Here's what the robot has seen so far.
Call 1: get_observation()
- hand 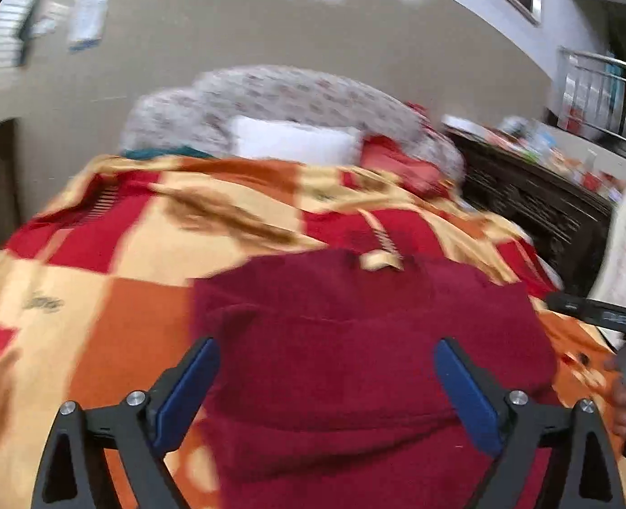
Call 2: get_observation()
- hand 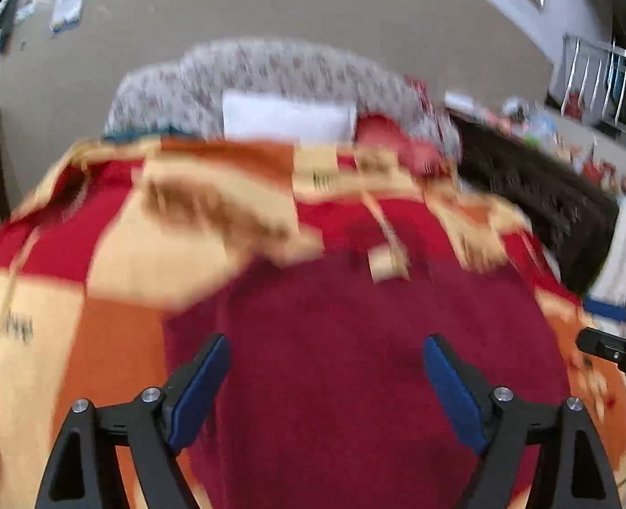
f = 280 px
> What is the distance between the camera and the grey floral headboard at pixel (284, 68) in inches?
around 28.8 inches
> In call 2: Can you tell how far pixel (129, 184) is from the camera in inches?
around 12.3 inches
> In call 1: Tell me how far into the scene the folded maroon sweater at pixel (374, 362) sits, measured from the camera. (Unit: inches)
around 8.9 inches
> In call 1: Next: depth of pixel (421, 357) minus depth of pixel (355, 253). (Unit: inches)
around -3.4 inches
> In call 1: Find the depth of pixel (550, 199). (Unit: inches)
around 31.0 inches
